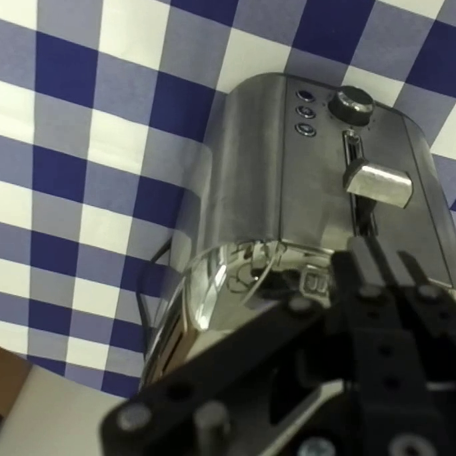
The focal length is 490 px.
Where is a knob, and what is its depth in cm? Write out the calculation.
Pixel: (353, 106)
Endpoints: (333, 97), (372, 114)
Size in the image = √((372 − 333)² + (114 − 97)²) = 43 px
True size ≈ 2.4 cm
Depth = focal length × true size / size in the image = 490 × 2.4 / 43 = 27.3 cm
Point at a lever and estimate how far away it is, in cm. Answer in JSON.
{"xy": [379, 184], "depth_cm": 20.7}
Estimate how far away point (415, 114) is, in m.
0.333
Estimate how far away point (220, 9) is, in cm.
29.6
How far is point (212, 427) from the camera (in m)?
0.086
